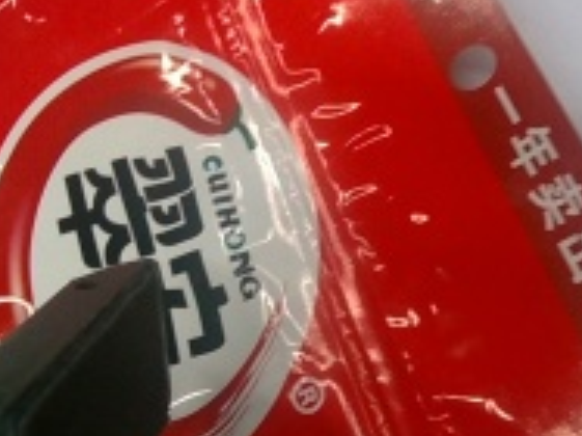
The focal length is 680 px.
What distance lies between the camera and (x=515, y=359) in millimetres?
98

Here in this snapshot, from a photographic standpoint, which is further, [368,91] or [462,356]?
[368,91]

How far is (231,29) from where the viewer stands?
0.136m

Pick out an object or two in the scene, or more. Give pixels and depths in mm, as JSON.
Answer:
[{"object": "packet", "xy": [238, 179], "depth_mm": 124}]

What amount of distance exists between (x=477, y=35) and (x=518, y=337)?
0.177 ft

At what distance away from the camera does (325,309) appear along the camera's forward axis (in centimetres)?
10.8

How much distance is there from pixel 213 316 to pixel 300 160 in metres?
0.031

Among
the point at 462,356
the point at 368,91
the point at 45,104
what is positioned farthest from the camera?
the point at 45,104

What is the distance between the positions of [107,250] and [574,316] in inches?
3.21

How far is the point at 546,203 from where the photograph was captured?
10.3cm

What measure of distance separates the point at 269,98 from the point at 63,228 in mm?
45

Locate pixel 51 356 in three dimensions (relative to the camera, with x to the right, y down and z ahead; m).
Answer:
(-0.023, 0.014, 0.070)

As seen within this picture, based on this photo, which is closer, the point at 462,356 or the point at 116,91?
the point at 462,356

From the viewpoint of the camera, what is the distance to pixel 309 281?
0.111m

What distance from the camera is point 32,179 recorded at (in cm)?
13.9

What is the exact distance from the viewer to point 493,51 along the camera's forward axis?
0.116 metres

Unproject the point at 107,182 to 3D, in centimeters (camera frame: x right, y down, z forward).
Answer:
(-3.4, -0.7, 13.3)

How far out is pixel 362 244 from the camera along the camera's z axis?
0.367 feet
